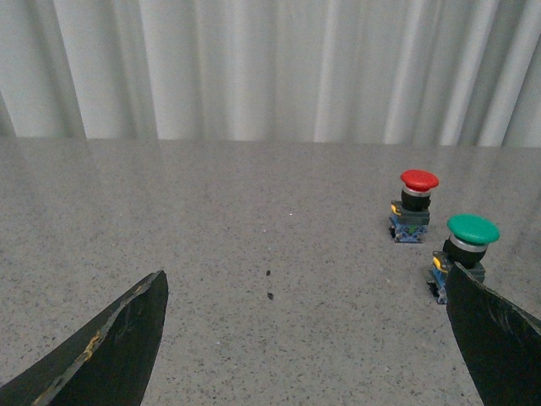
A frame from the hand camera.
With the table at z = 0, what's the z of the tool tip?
15.0 centimeters.
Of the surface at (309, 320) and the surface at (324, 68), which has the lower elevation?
The surface at (309, 320).
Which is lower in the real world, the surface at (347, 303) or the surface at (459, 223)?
The surface at (347, 303).
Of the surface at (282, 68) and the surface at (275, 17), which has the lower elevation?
The surface at (282, 68).
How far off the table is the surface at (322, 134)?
1.8 centimeters.
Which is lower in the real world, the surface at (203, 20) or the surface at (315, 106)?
The surface at (315, 106).
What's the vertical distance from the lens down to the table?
21.9 centimeters.
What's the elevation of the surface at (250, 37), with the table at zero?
19.1 centimeters.
